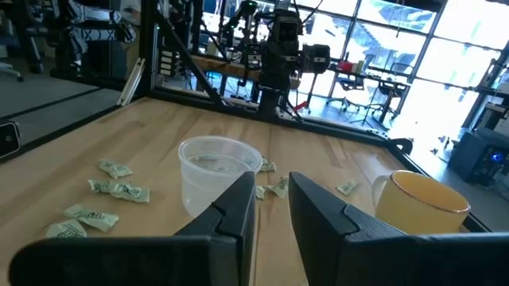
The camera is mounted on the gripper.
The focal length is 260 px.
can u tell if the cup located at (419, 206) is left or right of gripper right
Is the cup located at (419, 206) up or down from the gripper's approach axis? down
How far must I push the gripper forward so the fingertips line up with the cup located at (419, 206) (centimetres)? ~14.3 centimetres
